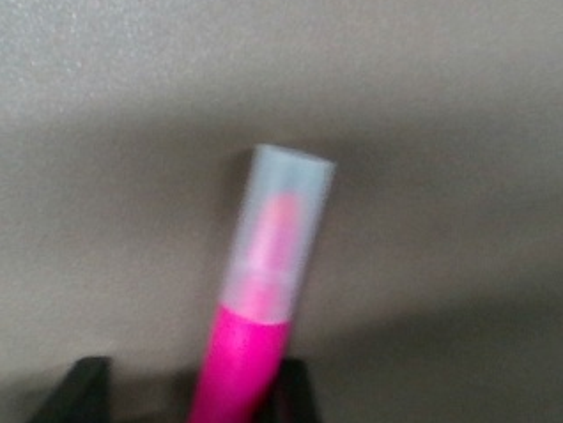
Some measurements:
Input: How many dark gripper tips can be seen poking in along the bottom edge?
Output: Two dark gripper tips are visible.
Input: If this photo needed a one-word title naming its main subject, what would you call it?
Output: Marker
Input: how far away is the pink marker seen at (259, 287) from the camera in this shot
Report lengths in centimetres. No need to be exact.
Output: 13 centimetres.
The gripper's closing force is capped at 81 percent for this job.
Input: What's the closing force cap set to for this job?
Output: 81 percent
Input: How far back from the lens is the spot at (369, 71) (centimetres)? No need to be exact.
Output: 14 centimetres.
Input: Depth reading at the spot at (163, 151) (centimetres)? No need to be exact.
Output: 14 centimetres.
Input: Using depth, how far is the spot at (369, 55) from the spot at (177, 18) (centimetres)? No need to be exact.
Output: 4 centimetres.
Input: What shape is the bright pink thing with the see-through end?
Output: It is a long, narrow cylinder.
